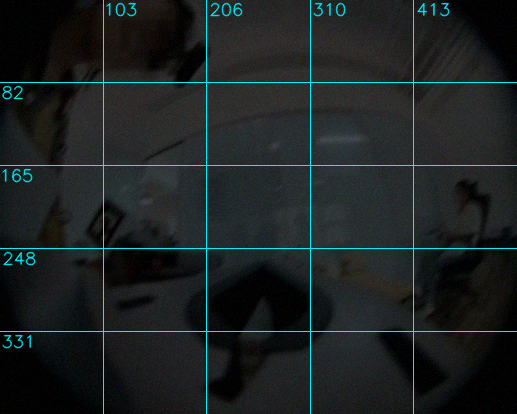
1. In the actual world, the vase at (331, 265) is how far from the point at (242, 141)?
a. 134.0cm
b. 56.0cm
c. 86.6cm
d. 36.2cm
a.
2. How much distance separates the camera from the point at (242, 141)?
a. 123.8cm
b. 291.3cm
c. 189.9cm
a.
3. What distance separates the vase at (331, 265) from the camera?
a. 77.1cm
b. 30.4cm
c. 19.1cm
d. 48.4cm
d.
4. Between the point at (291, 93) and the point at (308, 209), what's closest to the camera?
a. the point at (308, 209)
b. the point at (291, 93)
a.
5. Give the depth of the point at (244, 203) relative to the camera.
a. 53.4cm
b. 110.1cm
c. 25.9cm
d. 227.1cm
b.
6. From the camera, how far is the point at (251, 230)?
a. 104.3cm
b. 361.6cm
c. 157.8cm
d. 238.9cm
a.
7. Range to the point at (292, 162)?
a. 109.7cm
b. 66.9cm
a.
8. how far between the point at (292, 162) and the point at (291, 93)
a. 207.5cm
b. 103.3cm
b.
